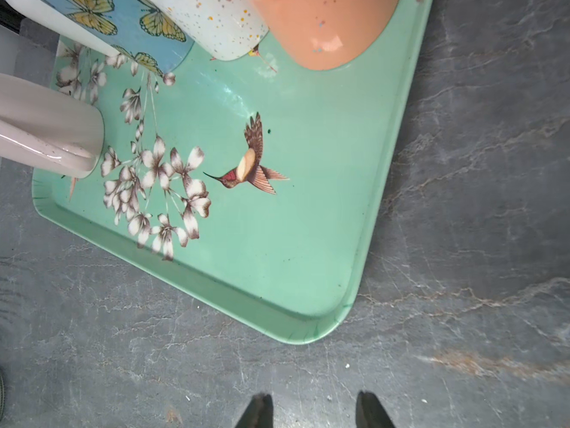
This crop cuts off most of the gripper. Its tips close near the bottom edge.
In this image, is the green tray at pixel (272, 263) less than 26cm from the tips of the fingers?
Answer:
yes
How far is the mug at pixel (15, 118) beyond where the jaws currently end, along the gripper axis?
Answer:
21.7cm
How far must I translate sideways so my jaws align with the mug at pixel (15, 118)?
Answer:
left 27.6cm
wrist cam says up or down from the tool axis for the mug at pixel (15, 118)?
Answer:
up
